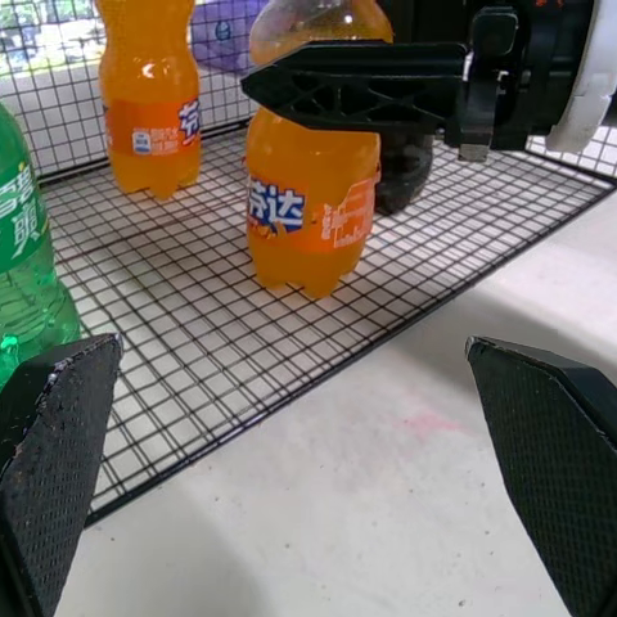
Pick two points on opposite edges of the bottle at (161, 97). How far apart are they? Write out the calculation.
Actual size ≈ 5.7 cm
Opposite edges: (104, 100), (198, 96)
Size in the image = √((198 - 104)² + (100 - 96)²) = 94 px
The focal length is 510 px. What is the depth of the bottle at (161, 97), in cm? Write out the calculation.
Depth = focal length · actual size / size in the image = 510 · 5.7 / 94 = 30.9 cm
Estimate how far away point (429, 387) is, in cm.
21.6
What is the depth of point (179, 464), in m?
0.189
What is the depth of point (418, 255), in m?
0.294
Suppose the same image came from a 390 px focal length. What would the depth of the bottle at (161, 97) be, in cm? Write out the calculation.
Depth = focal length · actual size / size in the image = 390 · 5.7 / 94 = 23.6 cm
